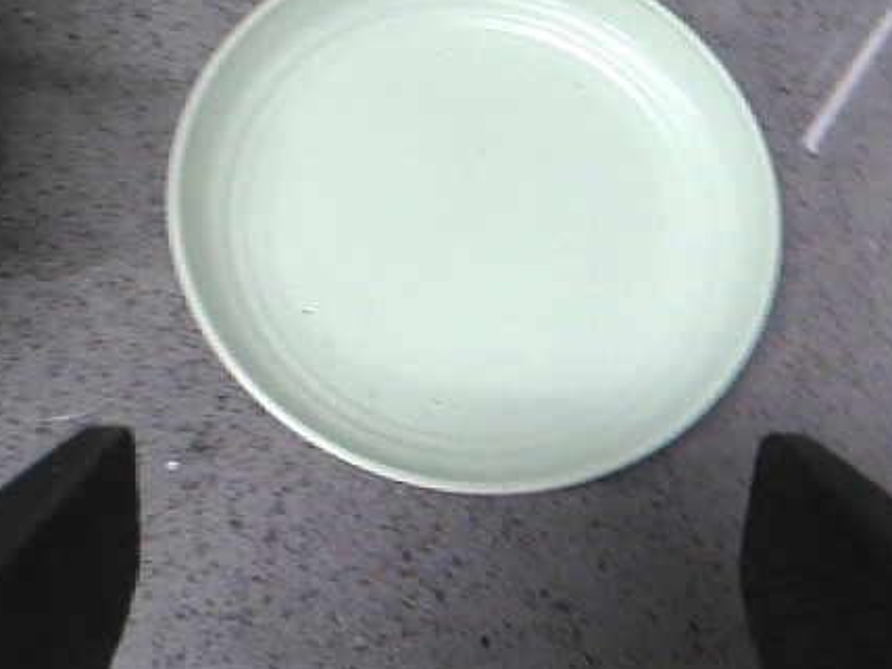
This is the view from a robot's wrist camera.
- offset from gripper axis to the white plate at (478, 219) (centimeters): right by 1.1, down by 4.6
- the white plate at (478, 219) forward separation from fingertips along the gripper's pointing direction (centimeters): 23.2
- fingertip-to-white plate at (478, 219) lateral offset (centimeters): right by 1.1
